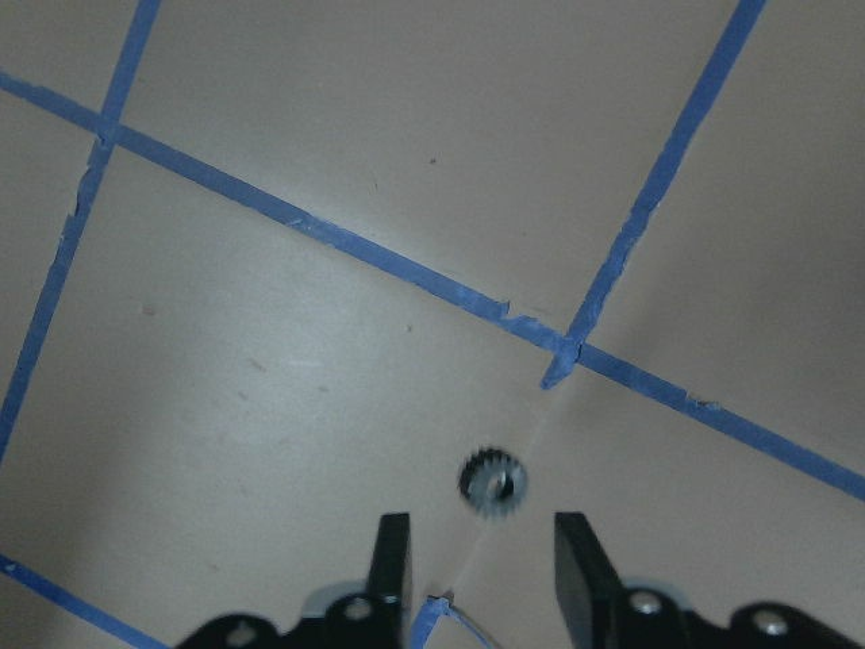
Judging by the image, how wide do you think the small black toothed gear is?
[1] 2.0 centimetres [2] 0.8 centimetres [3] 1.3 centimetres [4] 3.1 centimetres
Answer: 4
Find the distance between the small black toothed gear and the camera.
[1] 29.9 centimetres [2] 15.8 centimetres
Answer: 1
